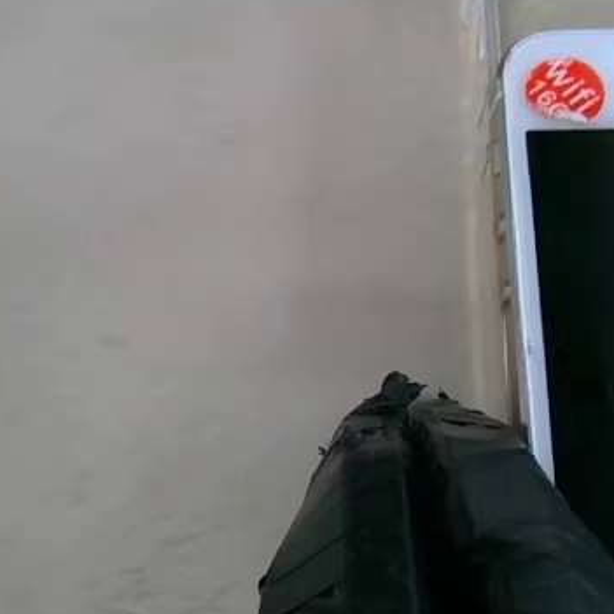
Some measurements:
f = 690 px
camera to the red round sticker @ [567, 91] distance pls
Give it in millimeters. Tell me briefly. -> The camera sees the red round sticker @ [567, 91] at a depth of 104 millimeters.
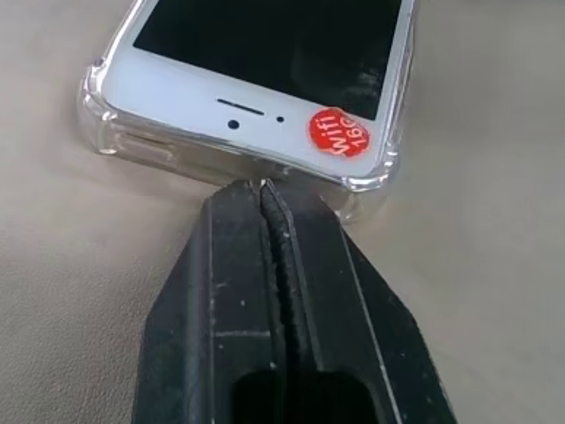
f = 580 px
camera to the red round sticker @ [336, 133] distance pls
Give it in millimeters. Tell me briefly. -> The camera sees the red round sticker @ [336, 133] at a depth of 106 millimeters.
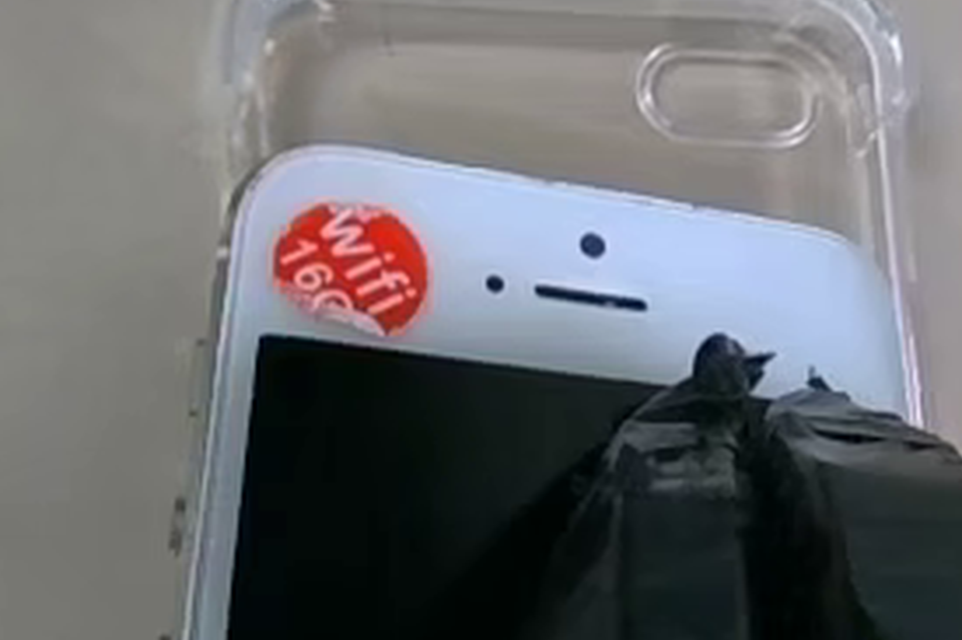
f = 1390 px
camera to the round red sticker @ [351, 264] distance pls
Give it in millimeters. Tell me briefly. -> The camera sees the round red sticker @ [351, 264] at a depth of 98 millimeters.
